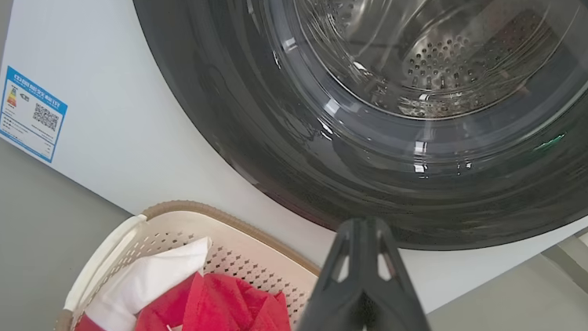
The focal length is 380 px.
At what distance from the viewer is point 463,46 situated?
363mm

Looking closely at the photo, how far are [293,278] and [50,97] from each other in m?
0.352

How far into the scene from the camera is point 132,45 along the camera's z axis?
40.9 centimetres

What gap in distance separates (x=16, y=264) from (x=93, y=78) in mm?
222

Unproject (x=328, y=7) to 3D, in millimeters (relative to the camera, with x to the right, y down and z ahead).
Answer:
(35, -154, 379)

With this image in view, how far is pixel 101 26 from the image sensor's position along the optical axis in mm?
406

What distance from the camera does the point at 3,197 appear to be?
498mm

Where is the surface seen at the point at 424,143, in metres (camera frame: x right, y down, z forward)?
(0.144, -0.026, 0.407)

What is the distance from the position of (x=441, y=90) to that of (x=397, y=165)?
94 mm

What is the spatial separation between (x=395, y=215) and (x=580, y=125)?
209 millimetres

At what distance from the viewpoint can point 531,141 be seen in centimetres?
35.1

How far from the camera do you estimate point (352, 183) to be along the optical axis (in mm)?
422

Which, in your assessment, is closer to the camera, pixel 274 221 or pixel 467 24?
pixel 467 24

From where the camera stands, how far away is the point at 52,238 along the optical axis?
50.3cm

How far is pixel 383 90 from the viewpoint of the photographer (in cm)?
41.0

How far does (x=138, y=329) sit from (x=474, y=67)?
44.5cm

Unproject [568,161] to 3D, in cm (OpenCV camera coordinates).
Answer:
(27.0, -0.5, 32.9)

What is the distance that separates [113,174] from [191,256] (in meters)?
0.154

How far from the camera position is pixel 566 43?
312 millimetres

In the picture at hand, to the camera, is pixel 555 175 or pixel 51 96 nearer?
pixel 555 175

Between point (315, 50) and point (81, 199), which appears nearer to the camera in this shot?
point (315, 50)
